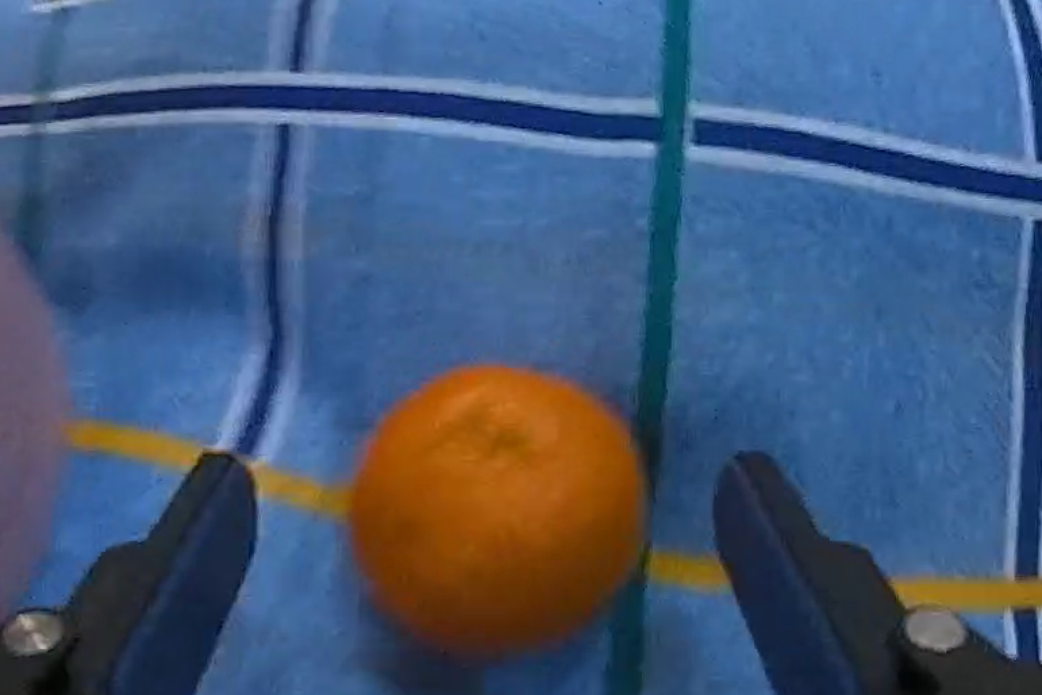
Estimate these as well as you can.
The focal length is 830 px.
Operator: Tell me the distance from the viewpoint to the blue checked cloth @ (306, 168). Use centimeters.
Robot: 16.3 centimeters
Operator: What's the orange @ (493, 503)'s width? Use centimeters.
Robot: 4.5 centimeters
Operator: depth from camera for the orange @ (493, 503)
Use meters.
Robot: 0.115 meters
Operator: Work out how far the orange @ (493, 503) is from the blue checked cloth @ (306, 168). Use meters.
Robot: 0.081 meters
